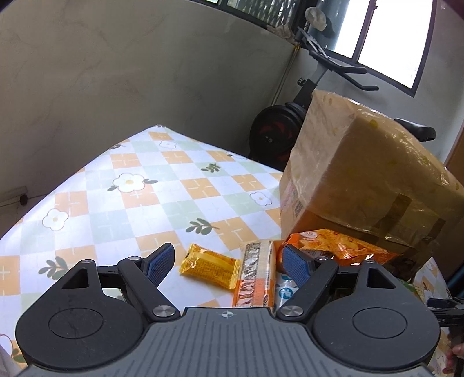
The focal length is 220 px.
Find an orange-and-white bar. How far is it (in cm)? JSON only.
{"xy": [256, 275], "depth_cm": 21.2}
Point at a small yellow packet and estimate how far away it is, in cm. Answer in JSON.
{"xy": [207, 268], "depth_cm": 23.4}
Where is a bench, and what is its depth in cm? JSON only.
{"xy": [130, 208], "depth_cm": 28.9}
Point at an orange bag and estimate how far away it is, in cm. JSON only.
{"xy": [339, 246], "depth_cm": 19.9}
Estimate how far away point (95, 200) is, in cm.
27.7
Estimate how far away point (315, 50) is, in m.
0.890
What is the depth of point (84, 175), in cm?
31.0
